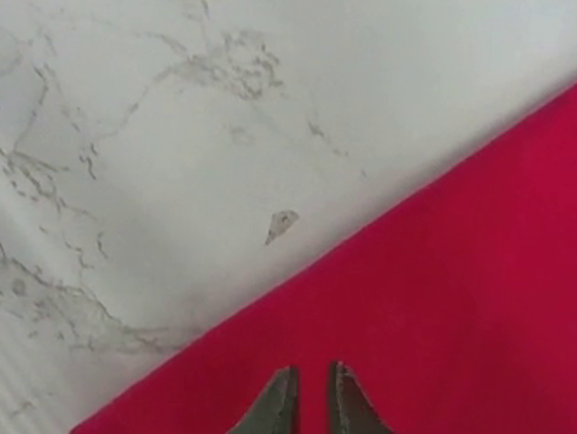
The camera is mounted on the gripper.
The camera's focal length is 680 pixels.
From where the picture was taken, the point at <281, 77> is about 0.188m away.
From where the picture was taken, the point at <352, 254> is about 0.185m away.
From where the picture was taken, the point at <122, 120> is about 0.193m away.
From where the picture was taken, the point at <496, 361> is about 0.183m away.
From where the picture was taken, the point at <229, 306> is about 0.192m away.
